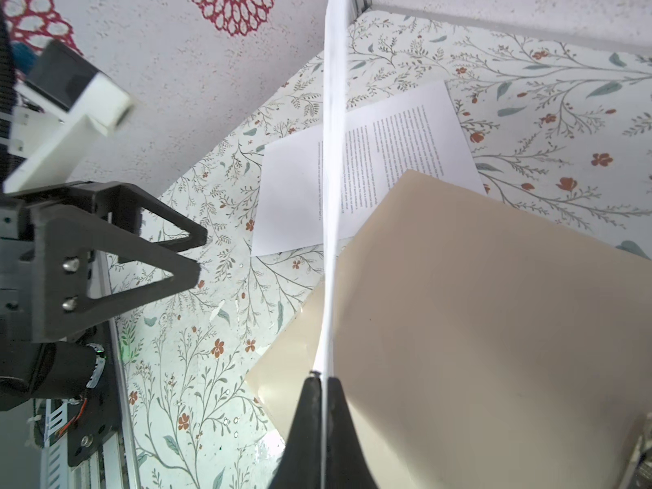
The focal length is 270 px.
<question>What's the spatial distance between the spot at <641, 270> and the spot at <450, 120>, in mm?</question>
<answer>239 millimetres</answer>
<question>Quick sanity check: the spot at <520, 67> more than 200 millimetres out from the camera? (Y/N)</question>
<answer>Y</answer>
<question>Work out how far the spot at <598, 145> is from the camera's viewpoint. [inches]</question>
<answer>11.0 inches</answer>
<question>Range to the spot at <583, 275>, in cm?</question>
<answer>23.5 centimetres</answer>
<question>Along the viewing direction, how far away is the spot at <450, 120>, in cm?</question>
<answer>36.0 centimetres</answer>
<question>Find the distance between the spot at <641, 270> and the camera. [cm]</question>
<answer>22.3 centimetres</answer>
